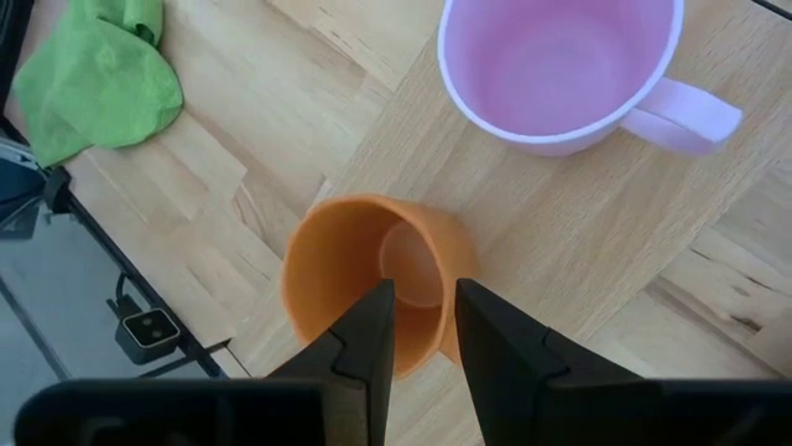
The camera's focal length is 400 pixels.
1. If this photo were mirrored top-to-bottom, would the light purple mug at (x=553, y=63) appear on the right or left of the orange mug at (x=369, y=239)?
right
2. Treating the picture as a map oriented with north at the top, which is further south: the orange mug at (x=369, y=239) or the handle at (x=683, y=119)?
the orange mug
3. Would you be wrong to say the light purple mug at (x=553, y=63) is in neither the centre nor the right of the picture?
yes
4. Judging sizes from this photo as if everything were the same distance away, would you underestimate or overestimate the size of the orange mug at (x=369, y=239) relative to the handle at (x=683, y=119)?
underestimate
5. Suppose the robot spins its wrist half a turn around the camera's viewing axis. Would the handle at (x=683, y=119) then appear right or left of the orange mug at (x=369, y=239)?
left
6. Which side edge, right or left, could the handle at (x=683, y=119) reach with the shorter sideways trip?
right
